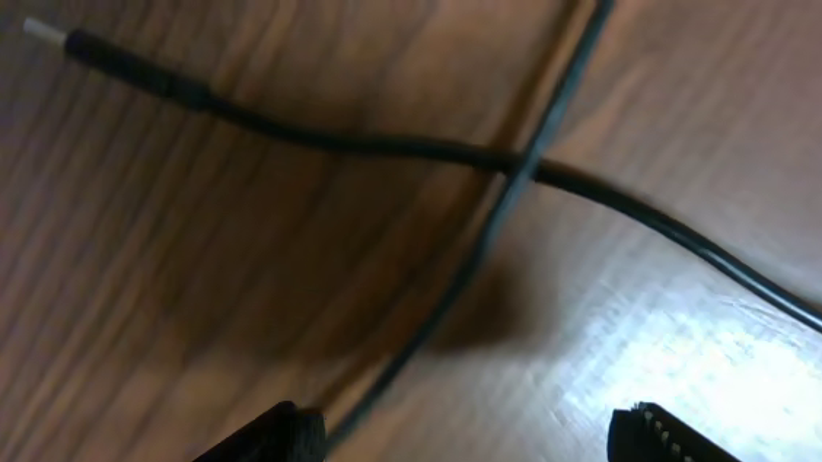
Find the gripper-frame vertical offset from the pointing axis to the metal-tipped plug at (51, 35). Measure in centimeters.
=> up 7.2cm
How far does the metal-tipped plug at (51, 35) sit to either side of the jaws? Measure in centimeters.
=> left 10.2cm
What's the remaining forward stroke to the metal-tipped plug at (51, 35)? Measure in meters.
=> 0.058m
